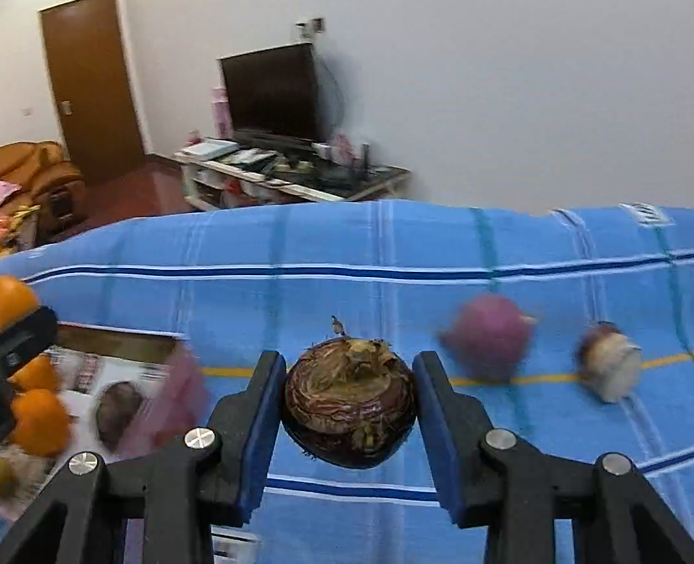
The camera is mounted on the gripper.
Q1. Compute the depth of the point at (427, 243) in camera coordinates. Answer in a sentence.
A1. From the lens, the point at (427, 243) is about 0.28 meters away.

Q2. Depth to the point at (534, 105), please. Answer in a sentence.
A2. From the lens, the point at (534, 105) is about 1.04 meters away.

Q3. What is the distance between the camera and the point at (186, 398)? Tell me briefly.
A3. The scene depth at the point at (186, 398) is 0.21 meters.

Q4. The point at (339, 156) or the point at (253, 266), farther from camera? Answer in a sentence.
A4. In terms of distance to the camera, between the point at (339, 156) and the point at (253, 266) the larger belongs to the point at (339, 156).

Q5. In terms of depth, which comes first from the camera: the point at (307, 279) or the point at (174, 192)? Answer in a sentence.
A5. The point at (307, 279) and the point at (174, 192) differ in depth, and the closer of them is the point at (307, 279).

Q6. Using depth, how far is the point at (174, 192) from the point at (186, 398)? Answer in a sentence.
A6. A straight line from the point at (174, 192) to the point at (186, 398) would be 3.23 meters long.

Q7. Determine the distance from the point at (339, 156) to the point at (427, 243). Answer in a sentence.
A7. Measured in 3D, the distance from the point at (339, 156) to the point at (427, 243) is 1.34 meters.

